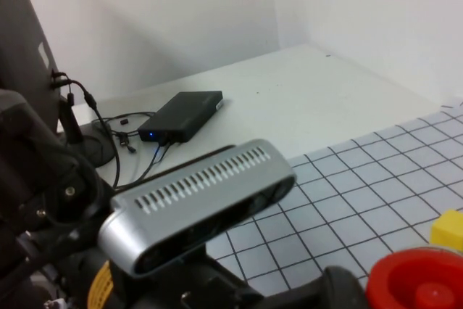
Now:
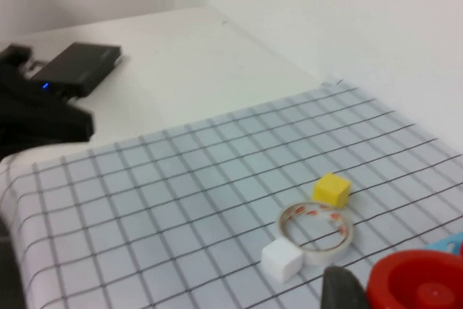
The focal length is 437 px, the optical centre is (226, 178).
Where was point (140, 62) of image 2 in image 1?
[240, 104]
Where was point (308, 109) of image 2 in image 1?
[424, 135]
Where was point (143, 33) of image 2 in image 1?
[245, 76]
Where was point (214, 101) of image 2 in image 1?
[314, 136]
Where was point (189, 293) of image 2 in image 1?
out of view
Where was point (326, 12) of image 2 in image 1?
[439, 28]
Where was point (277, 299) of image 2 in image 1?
out of view
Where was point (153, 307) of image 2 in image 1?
out of view
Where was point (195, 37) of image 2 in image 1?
[296, 73]
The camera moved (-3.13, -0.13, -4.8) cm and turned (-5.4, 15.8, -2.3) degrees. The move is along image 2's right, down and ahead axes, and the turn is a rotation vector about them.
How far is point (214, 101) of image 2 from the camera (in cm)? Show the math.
Match in image 1: (314, 136)
Lens distortion: small
With the camera's turn undone = (314, 136) rotated by (5.4, -15.8, 2.3) degrees = (195, 96)
Shift in x = 195 - 214 = -19 px
Pixels from centre = 195 - 226 = -31 px
Depth = (focal length * move right - pixels from centre * move ahead) / shift = (437 * (-3.13) - (-31) * (-4.8)) / (-19) = (-1367.81 - 148.8) / (-19) = -1516.61 / (-19) = 79.8 cm
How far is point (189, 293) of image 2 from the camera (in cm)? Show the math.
Match in image 1: out of view, so can't triangulate
Depth by eye: about 46.3 cm
